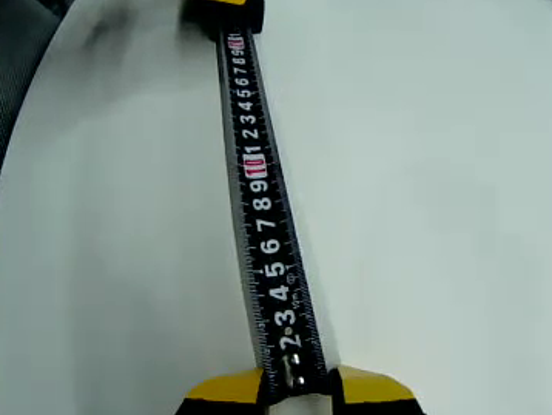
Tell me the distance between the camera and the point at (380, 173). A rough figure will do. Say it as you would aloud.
One hundred fifty-nine millimetres.
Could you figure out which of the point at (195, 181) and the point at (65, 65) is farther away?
The point at (65, 65).
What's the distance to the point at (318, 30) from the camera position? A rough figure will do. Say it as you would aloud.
Two hundred eight millimetres.
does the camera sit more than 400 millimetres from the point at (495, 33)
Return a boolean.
False
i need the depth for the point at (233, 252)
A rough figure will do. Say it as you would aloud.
One hundred forty-seven millimetres.
